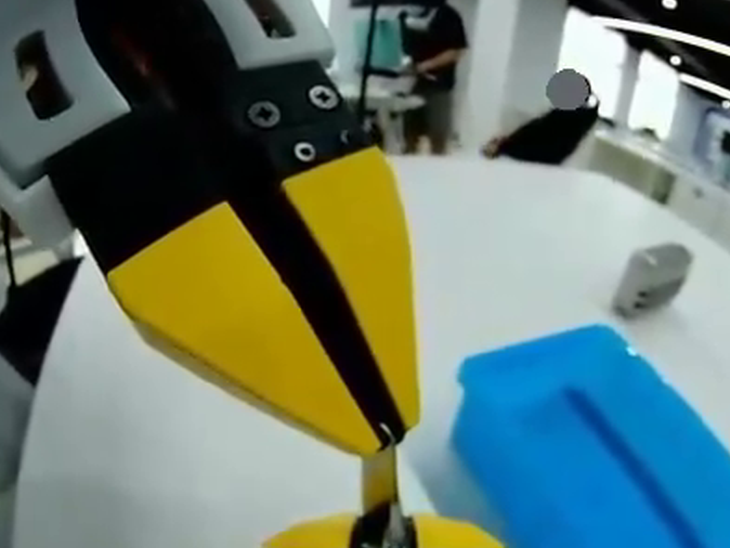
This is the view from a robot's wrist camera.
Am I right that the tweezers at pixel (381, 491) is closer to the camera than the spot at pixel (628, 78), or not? yes
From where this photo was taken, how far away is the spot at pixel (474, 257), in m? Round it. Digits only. 0.40
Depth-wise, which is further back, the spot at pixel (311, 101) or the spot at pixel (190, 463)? spot at pixel (190, 463)
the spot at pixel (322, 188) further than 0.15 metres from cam no
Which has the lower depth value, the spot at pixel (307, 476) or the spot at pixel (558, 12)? spot at pixel (307, 476)
